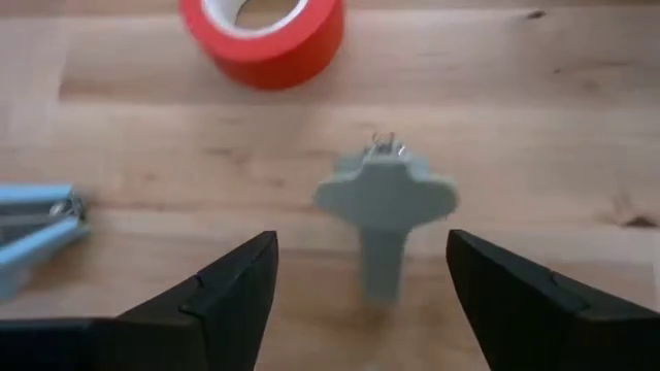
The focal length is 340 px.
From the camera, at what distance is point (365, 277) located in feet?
0.36

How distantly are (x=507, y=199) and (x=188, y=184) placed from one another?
130 millimetres

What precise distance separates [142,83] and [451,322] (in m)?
0.17

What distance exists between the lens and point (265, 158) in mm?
141

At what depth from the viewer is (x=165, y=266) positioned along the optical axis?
0.447 feet

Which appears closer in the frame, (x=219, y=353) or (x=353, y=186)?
(x=219, y=353)

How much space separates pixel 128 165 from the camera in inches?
5.78

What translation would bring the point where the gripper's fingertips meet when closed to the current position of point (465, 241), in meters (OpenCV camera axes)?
(0.026, -0.003, -0.015)

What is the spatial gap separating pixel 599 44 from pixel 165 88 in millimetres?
186

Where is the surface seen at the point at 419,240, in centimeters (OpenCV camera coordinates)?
(3.1, 2.1, 12.7)

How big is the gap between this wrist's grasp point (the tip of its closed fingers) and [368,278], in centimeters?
1.2

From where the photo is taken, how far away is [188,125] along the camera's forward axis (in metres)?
0.15

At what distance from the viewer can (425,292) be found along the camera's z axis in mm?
124

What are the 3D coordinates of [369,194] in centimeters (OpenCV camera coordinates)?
(0.9, 0.2, 8.9)

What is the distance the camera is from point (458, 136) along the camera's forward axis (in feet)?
0.44

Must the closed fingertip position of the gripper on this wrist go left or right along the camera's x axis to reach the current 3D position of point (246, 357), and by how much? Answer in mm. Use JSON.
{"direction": "left", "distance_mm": 32}

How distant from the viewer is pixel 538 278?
71 millimetres

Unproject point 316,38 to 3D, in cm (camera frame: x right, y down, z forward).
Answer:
(-0.8, -5.5, 12.2)

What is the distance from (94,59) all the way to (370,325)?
0.18m

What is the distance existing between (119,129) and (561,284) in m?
0.17

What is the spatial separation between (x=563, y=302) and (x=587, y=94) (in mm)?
106

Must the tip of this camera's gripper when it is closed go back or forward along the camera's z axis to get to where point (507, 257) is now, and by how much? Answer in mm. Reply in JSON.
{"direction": "back", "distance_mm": 26}

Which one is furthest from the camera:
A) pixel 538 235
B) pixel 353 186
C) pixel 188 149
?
pixel 188 149

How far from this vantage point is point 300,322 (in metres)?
0.13

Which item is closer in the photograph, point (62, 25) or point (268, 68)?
point (268, 68)

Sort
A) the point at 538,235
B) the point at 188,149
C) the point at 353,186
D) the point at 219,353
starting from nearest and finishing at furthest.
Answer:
the point at 219,353 < the point at 353,186 < the point at 538,235 < the point at 188,149

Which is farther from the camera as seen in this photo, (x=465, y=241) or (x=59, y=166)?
(x=59, y=166)
